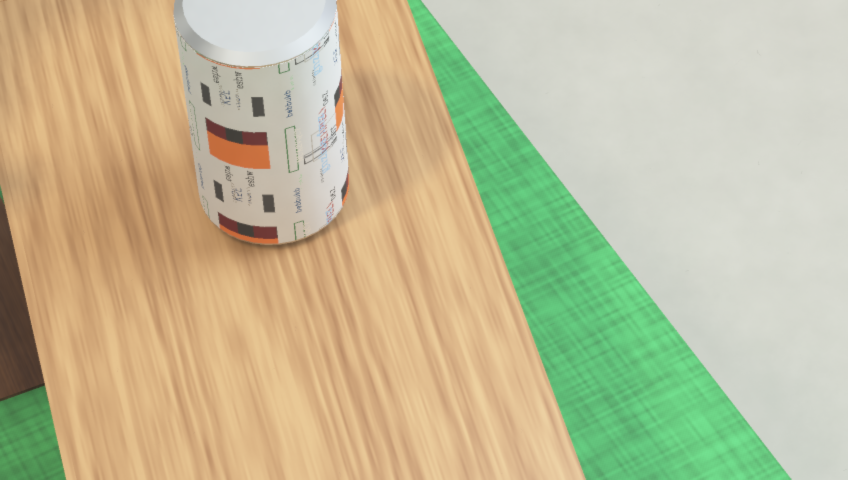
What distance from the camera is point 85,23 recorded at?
1222 millimetres

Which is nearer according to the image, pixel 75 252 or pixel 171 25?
pixel 75 252

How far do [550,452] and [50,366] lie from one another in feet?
0.699

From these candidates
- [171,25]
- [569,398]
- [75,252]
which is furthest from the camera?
[569,398]

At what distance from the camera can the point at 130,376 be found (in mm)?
1095

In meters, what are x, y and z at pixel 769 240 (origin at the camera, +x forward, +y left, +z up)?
(2.318, -0.305, 0.000)

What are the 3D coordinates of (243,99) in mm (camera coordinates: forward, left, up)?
(1058, 73, 57)

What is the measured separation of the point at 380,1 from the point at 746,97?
4.066ft

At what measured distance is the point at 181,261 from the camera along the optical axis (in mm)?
1132

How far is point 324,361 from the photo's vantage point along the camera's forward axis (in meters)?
1.097

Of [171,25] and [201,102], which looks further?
[171,25]

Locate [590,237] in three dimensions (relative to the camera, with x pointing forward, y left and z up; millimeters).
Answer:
(1373, -87, 1)

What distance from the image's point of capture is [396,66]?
1200 millimetres

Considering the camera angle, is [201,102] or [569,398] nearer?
[201,102]

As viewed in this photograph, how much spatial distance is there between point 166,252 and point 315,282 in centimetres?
6.7

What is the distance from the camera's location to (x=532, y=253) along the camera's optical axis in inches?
53.85

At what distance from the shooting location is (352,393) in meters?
1.087

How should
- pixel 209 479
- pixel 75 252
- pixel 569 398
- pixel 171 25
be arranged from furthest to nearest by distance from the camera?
pixel 569 398 → pixel 171 25 → pixel 75 252 → pixel 209 479

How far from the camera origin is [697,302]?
89.66 inches

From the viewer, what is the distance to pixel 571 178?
7.769 feet

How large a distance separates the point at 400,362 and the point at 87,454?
0.135 meters

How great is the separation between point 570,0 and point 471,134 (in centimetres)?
110.6

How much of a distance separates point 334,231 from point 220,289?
57 millimetres
